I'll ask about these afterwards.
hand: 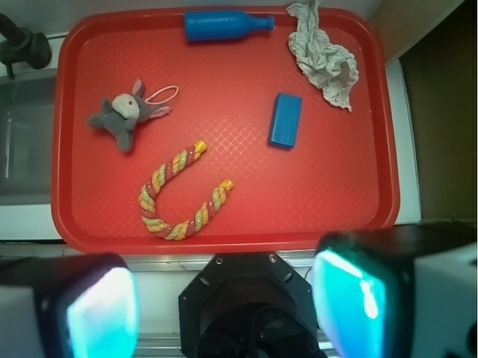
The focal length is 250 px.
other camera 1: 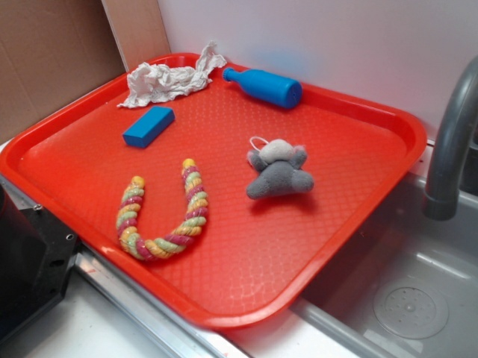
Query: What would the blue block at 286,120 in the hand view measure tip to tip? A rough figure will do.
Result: 6 centimetres
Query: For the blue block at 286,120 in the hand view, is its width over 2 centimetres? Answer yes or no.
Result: yes
